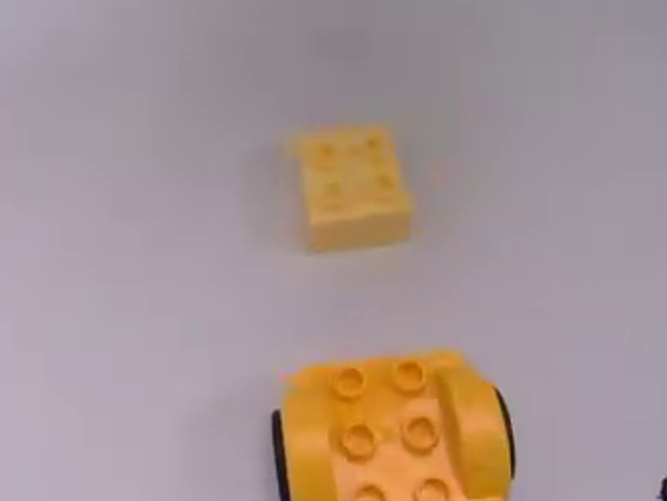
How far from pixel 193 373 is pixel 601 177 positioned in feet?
0.504

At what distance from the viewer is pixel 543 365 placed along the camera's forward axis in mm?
239

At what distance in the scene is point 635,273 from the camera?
257 mm

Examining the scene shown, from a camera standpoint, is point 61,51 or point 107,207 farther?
point 61,51

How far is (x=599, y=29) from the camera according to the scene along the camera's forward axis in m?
0.318

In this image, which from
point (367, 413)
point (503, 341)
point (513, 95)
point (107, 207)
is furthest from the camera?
point (513, 95)

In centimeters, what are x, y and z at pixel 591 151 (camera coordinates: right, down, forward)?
(9.0, -3.5, 28.4)

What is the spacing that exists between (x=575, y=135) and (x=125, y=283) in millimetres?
167

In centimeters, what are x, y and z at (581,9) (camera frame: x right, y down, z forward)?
(9.9, -9.7, 32.5)

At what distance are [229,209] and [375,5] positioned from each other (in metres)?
0.117

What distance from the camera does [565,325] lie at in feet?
0.809

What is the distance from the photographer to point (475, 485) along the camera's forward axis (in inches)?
7.74

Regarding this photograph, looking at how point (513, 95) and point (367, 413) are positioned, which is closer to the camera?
point (367, 413)

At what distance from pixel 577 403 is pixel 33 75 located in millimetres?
237

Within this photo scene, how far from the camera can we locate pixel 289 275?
0.842ft

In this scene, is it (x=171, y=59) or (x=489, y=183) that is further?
(x=171, y=59)

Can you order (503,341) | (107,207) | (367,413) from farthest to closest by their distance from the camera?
1. (107,207)
2. (503,341)
3. (367,413)

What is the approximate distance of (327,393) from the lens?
0.691ft

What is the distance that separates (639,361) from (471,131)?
10.0cm

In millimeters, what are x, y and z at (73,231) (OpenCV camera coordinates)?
(-91, -7, 266)

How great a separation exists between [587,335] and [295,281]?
0.091 metres

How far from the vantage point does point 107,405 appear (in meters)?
0.231

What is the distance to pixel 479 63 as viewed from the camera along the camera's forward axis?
30.9 centimetres
